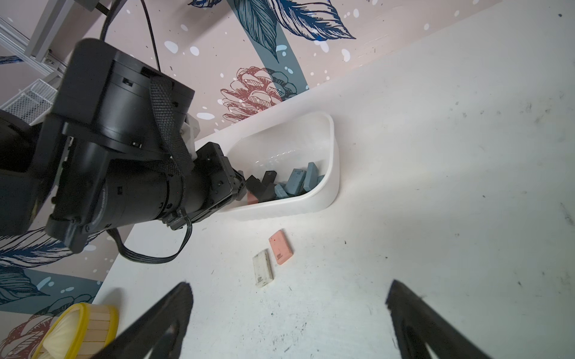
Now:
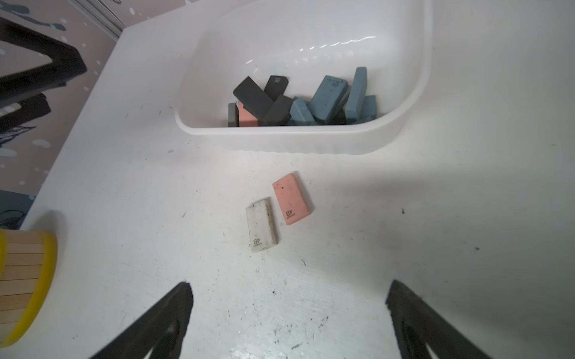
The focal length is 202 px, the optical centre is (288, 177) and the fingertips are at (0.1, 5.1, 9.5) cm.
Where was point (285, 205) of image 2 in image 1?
[277, 251]
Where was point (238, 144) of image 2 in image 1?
[247, 216]
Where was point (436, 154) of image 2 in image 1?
[360, 204]
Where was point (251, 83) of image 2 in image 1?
[253, 178]
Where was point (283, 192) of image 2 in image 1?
[275, 243]
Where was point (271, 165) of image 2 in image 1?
[267, 227]
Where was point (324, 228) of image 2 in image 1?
[301, 262]
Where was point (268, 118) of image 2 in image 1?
[263, 197]
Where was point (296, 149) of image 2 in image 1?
[281, 214]
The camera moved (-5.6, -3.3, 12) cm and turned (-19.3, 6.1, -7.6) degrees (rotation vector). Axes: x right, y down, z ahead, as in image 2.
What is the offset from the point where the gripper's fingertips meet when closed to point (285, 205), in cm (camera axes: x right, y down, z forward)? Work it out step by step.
Match in image 1: (277, 251)
Lens distortion: small
Without the rotation = (277, 251) rotated by (19.3, -6.1, 7.6) degrees = (252, 177)
Shift in x = 252 − 285 = -33 px
Pixels from centre = 252 − 288 = -36 px
Depth = (focal length × move right − pixels from centre × move ahead) ÷ shift = (202 × (-5.6) − (-36) × 12) ÷ (-33) = (-1131.2 − (-432)) ÷ (-33) = -699.2 ÷ (-33) = 21.2 cm
Right of the camera ≈ -0.3 cm
Down from the camera ≈ 2.7 cm
From the fingertips = (right, down, depth) − fingertips = (-0.3, 2.7, 21.2) − (0.1, 5.1, 9.5) = (-0.4, -2.4, 11.7) cm
If I closed now, would that point be between the fingertips? no
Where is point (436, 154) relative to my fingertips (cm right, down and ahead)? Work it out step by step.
Match in image 1: (360, 204)
Lens distortion: small
Without the rotation = (360, 204) rotated by (19.3, -6.1, 7.6) degrees = (337, 143)
Shift in x = 337 − 436 = -99 px
Pixels from centre = 337 − 288 = 49 px
Depth = (focal length × move right − pixels from centre × move ahead) ÷ shift = (202 × (-5.6) − 49 × 12) ÷ (-99) = (-1131.2 − 588) ÷ (-99) = -1719.2 ÷ (-99) = 17.4 cm
Right of the camera ≈ 12.8 cm
Down from the camera ≈ -1.8 cm
From the fingertips = (right, down, depth) − fingertips = (12.8, -1.8, 17.4) − (0.1, 5.1, 9.5) = (12.7, -6.9, 7.9) cm
If I closed now, would that point be between the fingertips? no
